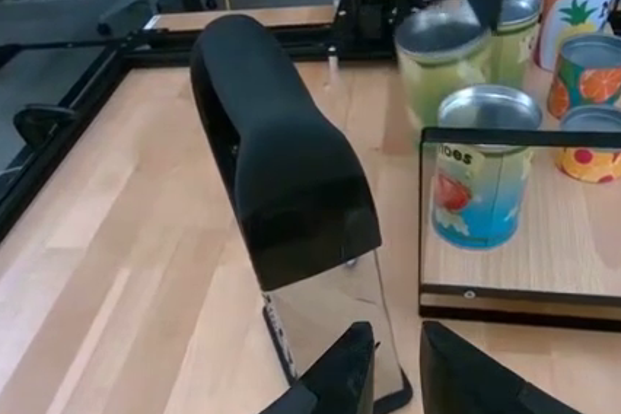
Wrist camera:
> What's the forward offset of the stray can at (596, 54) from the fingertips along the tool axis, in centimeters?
35.0 cm
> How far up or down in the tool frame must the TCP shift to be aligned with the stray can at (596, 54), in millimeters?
up 82 mm
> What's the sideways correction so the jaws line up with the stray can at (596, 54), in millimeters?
right 205 mm
